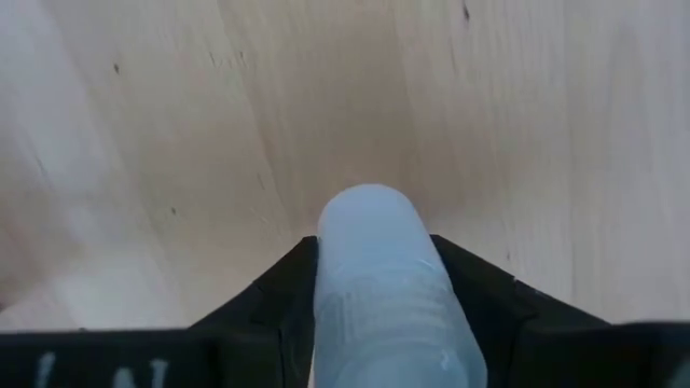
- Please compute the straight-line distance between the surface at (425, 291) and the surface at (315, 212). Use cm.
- ~6 cm
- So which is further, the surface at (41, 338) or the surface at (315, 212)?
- the surface at (315, 212)
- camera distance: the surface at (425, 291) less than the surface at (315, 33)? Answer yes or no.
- yes
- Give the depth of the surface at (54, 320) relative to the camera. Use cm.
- ~14 cm
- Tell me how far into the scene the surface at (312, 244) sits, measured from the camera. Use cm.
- ~10 cm
